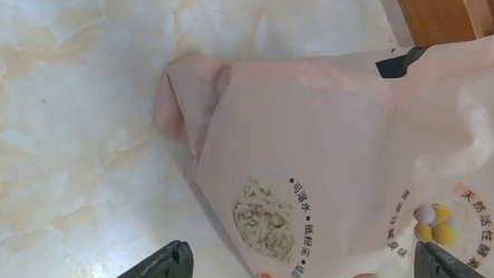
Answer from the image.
The forward distance from the fingertips along the gripper's axis to the bag at (491, 172) is two centimetres.
Measured left/right from the fingertips, the bag at (491, 172) sits six centimetres to the right.
